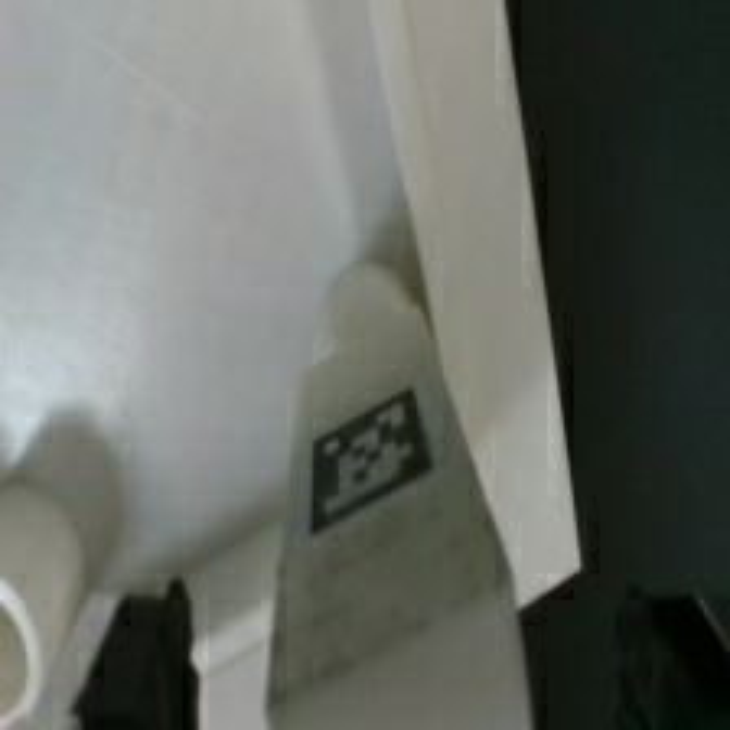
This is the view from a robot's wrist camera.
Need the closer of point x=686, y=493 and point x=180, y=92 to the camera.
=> Point x=180, y=92.
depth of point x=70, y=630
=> 0.159 meters.
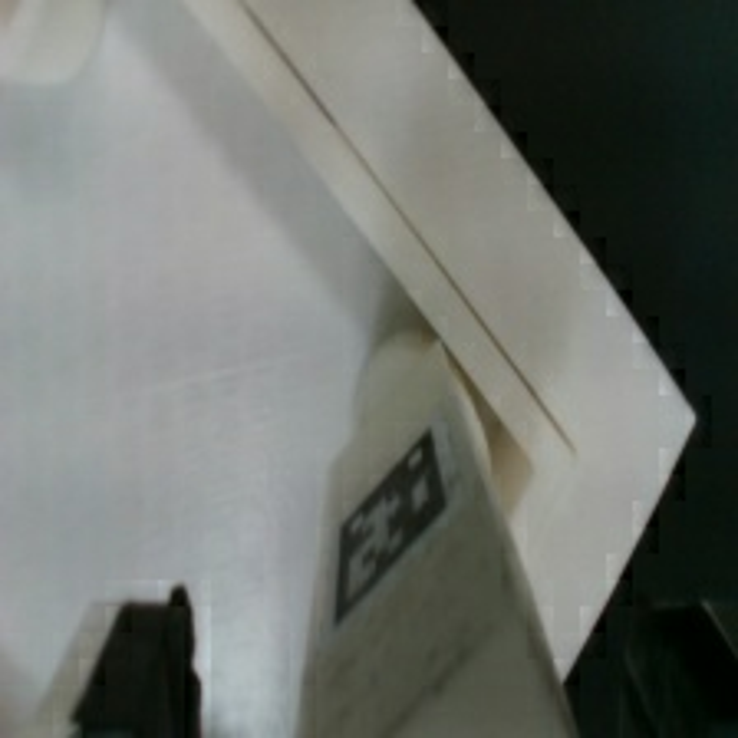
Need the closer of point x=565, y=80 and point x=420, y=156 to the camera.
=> Point x=420, y=156.
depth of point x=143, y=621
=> 0.076 meters.
